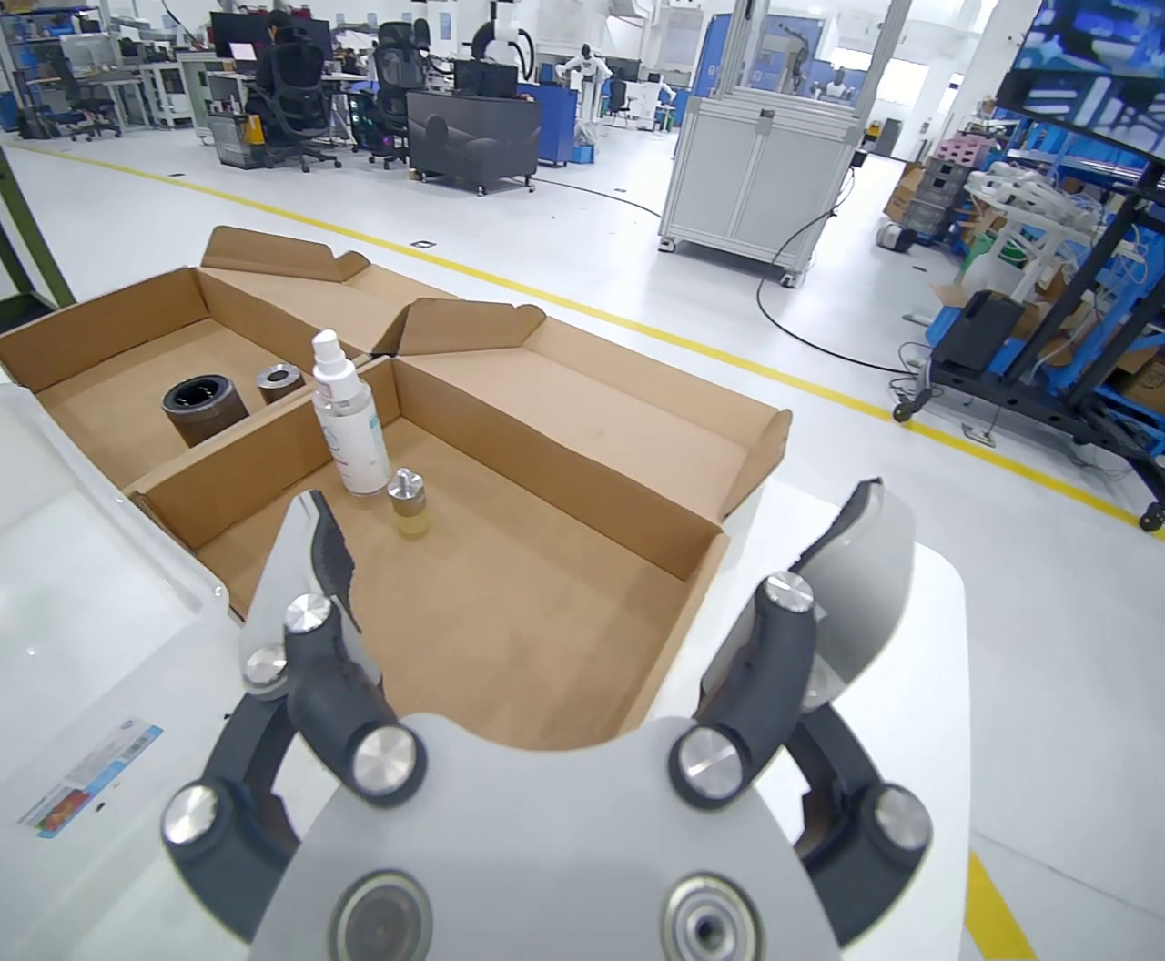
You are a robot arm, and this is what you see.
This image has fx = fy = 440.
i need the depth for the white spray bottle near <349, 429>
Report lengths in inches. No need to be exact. 12 inches
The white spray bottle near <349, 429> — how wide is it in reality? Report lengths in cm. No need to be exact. 4 centimetres
